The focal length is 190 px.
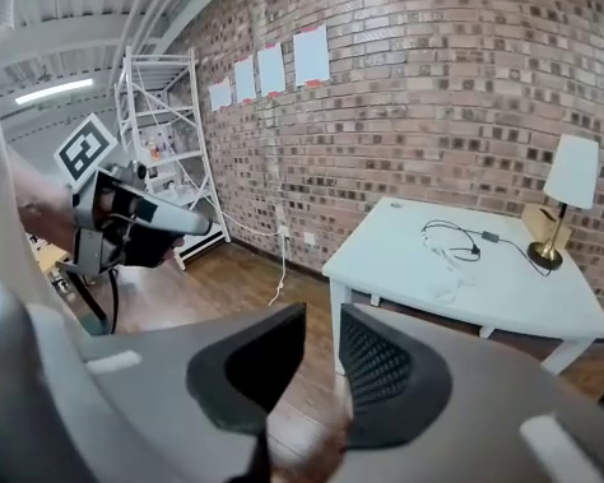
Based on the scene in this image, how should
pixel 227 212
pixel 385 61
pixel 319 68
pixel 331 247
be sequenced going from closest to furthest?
pixel 385 61, pixel 319 68, pixel 331 247, pixel 227 212

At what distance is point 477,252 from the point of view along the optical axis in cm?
44.0

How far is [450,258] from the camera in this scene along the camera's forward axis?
1.417 ft

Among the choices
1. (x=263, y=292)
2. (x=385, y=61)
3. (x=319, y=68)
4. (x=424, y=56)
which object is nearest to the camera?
(x=424, y=56)

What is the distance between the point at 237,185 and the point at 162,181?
160.6cm

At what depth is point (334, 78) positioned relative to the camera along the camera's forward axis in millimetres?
717

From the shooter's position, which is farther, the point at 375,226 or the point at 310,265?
the point at 310,265

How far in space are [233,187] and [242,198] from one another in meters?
0.138

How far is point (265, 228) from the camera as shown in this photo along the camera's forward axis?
164.0cm

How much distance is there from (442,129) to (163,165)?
10.757 feet

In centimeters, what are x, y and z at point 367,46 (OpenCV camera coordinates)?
(26.7, -84.6, 54.9)

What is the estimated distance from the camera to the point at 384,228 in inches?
25.28

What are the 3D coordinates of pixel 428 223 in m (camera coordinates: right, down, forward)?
(0.473, -0.055, 0.627)

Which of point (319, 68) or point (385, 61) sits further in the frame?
point (319, 68)

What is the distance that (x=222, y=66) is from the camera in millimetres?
1067

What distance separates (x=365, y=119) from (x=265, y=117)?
0.670 metres

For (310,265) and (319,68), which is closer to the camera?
(319,68)

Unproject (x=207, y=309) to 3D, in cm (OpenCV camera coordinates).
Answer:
(-71.0, 51.6, 139.2)

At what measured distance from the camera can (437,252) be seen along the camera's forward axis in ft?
1.532

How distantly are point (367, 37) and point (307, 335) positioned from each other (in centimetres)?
160.5

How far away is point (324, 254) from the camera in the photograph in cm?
135.9

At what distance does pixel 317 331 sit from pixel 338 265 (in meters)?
0.810

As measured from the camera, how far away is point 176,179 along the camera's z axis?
2.330 meters
